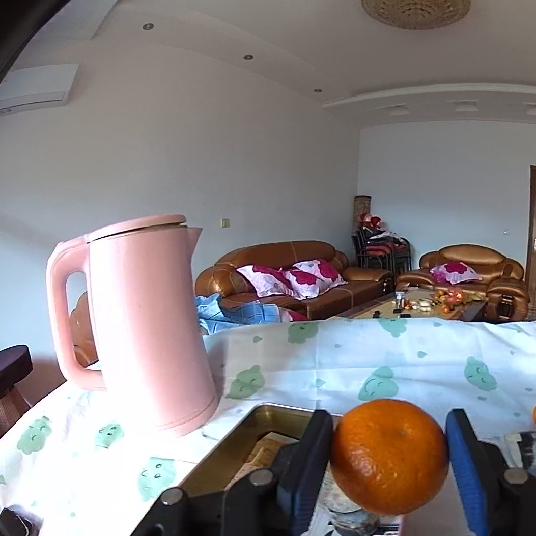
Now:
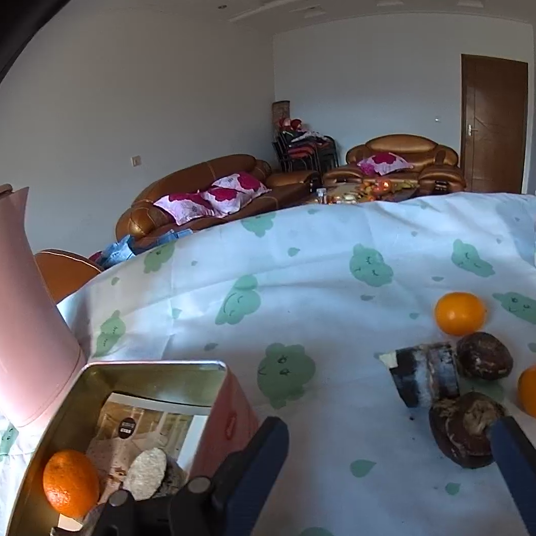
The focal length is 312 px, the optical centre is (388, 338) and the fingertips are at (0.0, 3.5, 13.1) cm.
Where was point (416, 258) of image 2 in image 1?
[512, 372]
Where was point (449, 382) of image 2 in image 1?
out of view
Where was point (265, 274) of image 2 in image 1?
[399, 368]
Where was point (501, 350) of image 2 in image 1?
out of view
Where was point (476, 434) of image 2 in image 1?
out of view
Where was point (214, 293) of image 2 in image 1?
[355, 375]
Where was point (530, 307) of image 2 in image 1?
out of view
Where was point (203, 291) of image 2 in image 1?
[346, 371]
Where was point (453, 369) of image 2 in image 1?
out of view
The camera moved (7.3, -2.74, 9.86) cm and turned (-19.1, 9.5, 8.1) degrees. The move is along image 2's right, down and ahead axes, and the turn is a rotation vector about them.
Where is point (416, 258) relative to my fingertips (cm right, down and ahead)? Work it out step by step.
Same point in image 1: (512, 372)
Lens distortion: too large to triangulate
Depth ~ 35.2 cm
Right of the camera ~ 3.1 cm
Down from the camera ~ -9.2 cm
From the fingertips = (right, down, depth) - fingertips = (3.1, -9.2, 35.2) - (0.0, 3.5, 13.1) = (3.1, -12.7, 22.1) cm
Between the fingers? no
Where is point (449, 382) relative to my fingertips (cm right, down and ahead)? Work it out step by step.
Same point in image 1: out of view, so can't triangulate
Depth ~ 16.9 cm
Right of the camera = (x - centre x) * depth / focal length = (449 - 388) * 16.9 / 312 = 3.3 cm
Down from the camera = (y - centre y) * depth / focal length = (382 - 338) * 16.9 / 312 = 2.4 cm
From the fingertips = (right, down, depth) - fingertips = (3.3, 2.4, 16.9) - (0.0, 3.5, 13.1) = (3.3, -1.1, 3.8) cm
Between the fingers? no
